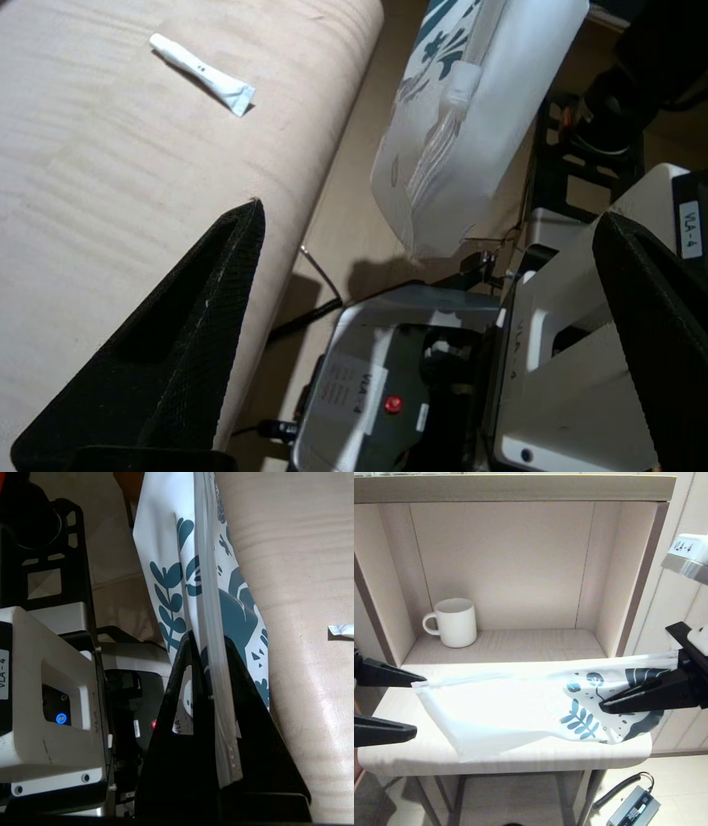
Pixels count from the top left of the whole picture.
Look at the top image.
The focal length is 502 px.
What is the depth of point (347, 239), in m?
1.139
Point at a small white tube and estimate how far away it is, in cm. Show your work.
Location: (201, 75)
Edge pixels: (156, 33), (250, 106)
Apparent size = sqrt((250 - 156)^2 + (106 - 33)^2) = 119 px
Physical size: about 7.5 cm
Depth = focal length * physical size / apparent size = 502 * 7.5 / 119 = 31.6 cm
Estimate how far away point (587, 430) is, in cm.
38.3
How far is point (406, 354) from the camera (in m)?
0.796
